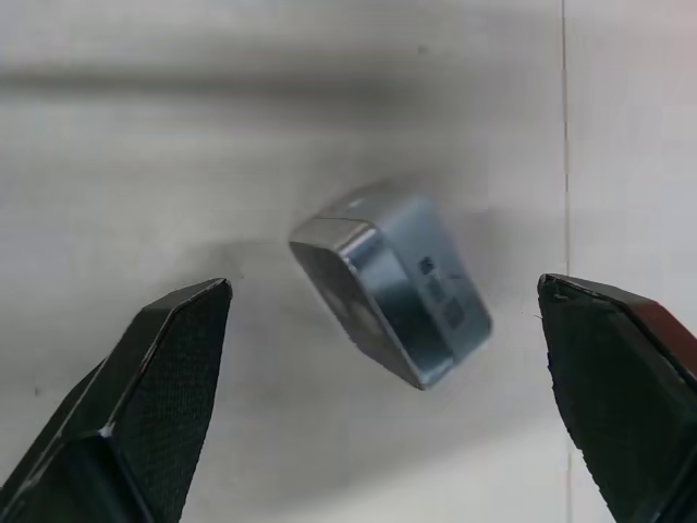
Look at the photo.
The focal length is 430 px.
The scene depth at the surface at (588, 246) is 6.4 inches.
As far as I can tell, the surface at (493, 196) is 5.6 inches from the camera.
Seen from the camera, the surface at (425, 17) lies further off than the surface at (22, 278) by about 1.4 inches.
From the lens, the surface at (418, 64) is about 5.0 inches away.
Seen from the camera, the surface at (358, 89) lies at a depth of 4.7 inches.
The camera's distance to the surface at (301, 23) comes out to 4.4 inches.
